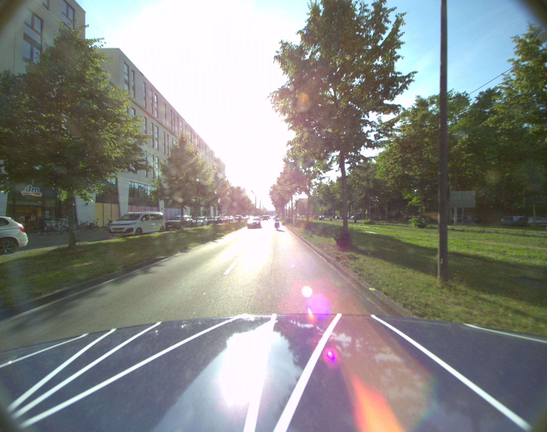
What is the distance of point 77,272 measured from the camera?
5.87 meters

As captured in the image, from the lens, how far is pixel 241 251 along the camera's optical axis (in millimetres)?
9485

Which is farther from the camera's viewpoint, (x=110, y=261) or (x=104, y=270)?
(x=110, y=261)

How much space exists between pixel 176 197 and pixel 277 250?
1184 centimetres

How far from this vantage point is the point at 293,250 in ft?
31.2

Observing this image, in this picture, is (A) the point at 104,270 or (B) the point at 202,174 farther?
(B) the point at 202,174

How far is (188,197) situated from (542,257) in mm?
19830

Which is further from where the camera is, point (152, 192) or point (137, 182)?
point (137, 182)

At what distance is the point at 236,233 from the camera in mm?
19854

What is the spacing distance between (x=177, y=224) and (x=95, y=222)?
1163cm

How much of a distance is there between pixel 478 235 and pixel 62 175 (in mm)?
22379

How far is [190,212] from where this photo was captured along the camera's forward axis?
1959 inches

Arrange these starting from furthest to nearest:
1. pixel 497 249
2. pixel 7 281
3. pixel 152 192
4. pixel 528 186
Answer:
pixel 528 186, pixel 152 192, pixel 497 249, pixel 7 281

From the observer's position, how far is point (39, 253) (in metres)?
8.10

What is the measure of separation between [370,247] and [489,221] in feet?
139

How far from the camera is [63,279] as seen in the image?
5155 mm

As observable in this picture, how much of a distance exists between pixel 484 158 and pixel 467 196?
16.6 feet

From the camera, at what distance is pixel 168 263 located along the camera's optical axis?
24.1 ft

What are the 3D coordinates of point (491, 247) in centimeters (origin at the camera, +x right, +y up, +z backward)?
(976, -133, -864)

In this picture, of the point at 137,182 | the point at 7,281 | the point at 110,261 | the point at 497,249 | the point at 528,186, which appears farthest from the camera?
the point at 137,182

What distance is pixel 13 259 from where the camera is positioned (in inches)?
285

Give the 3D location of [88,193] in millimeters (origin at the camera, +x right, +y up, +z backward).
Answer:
(-9410, 1250, -9712)

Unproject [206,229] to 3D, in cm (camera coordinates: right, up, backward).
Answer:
(-803, -130, -2273)
